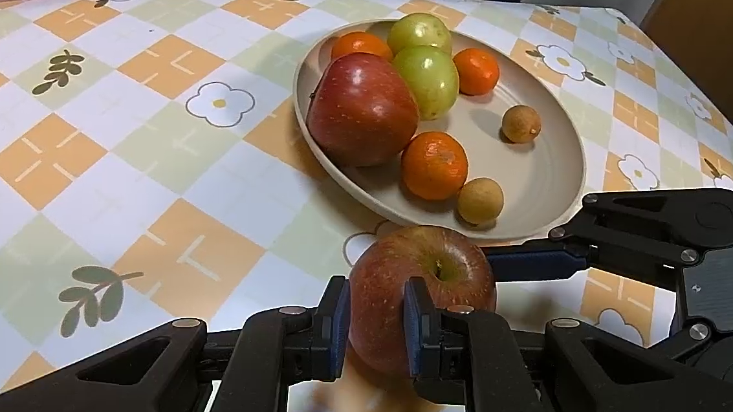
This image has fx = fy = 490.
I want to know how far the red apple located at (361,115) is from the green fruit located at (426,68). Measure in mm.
73 millimeters
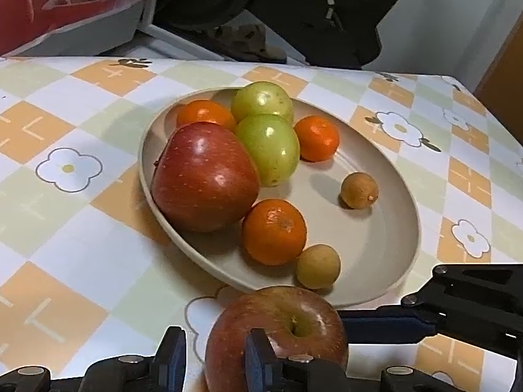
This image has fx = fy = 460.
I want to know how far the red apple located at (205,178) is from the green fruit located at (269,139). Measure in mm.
71 millimeters
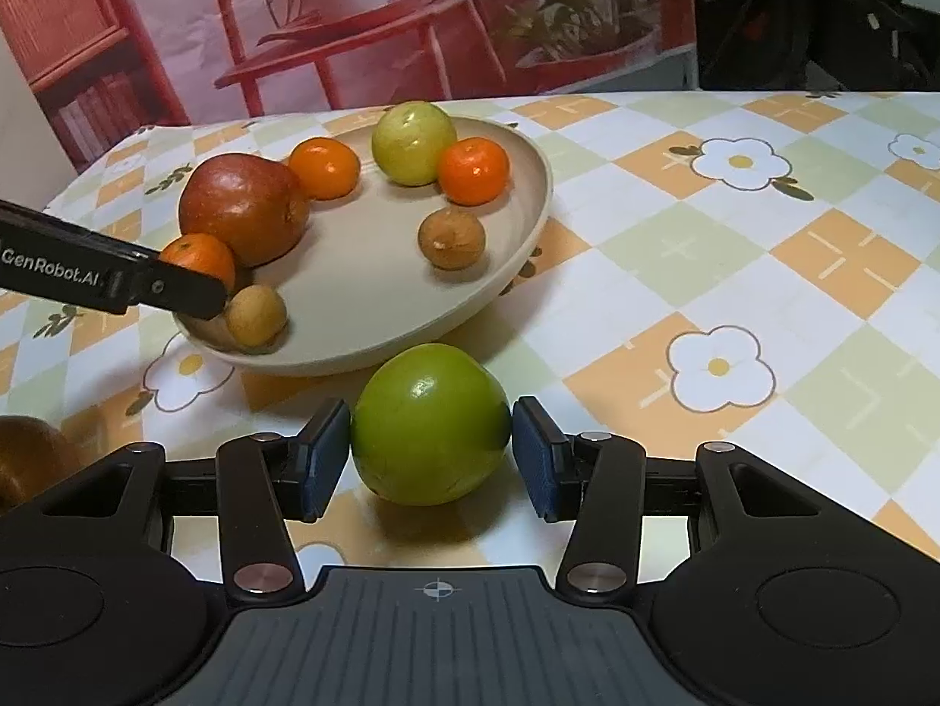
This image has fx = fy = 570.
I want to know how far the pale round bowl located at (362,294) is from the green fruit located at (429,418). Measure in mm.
129 millimeters
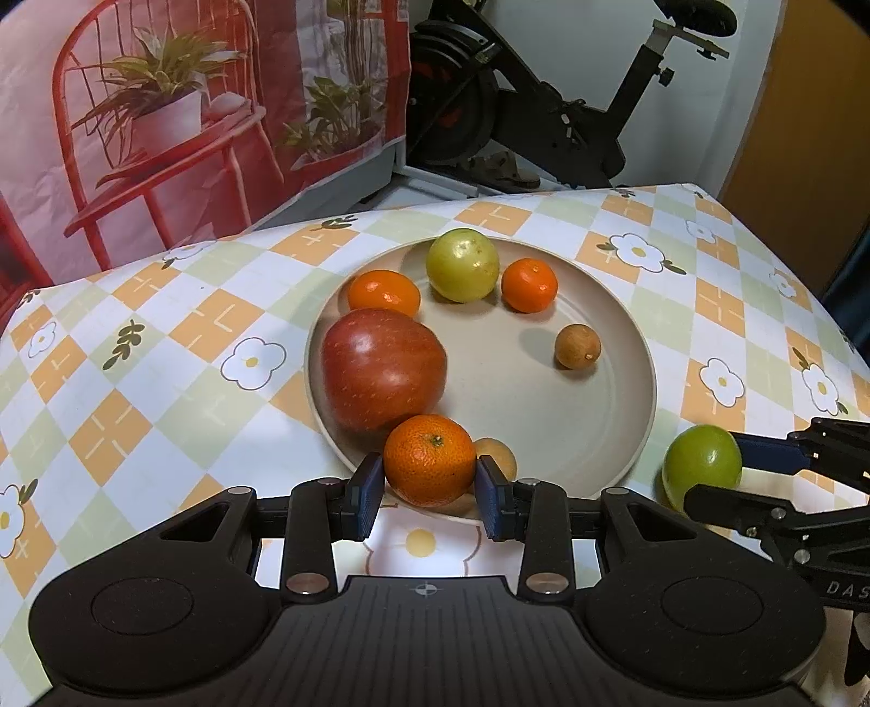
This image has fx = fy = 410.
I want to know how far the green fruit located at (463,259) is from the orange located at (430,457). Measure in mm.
137 millimeters
